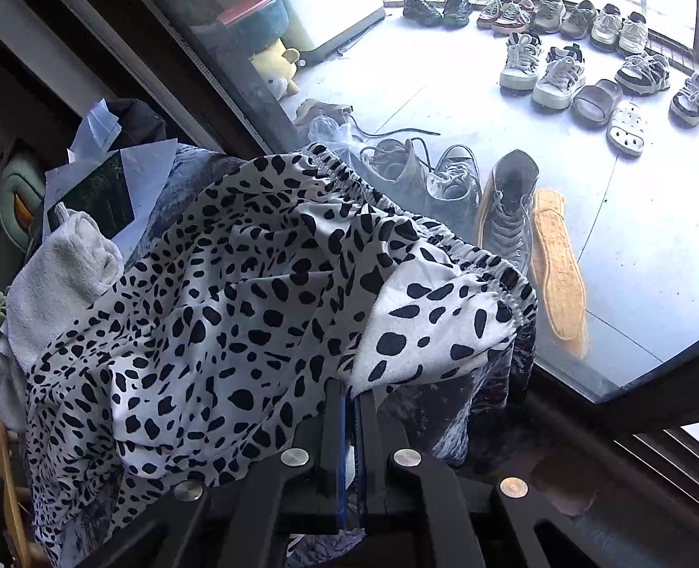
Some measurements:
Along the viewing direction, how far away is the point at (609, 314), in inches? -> The depth is 18.7 inches.
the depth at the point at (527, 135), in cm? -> The depth is 70.2 centimetres.
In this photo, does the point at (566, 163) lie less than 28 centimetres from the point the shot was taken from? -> No.
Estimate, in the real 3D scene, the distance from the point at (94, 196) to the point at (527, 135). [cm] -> Somewhere around 91.7 centimetres.
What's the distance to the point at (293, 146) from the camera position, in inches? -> Its depth is about 16.8 inches.
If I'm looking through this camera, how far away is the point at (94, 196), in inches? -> 16.4 inches or so.
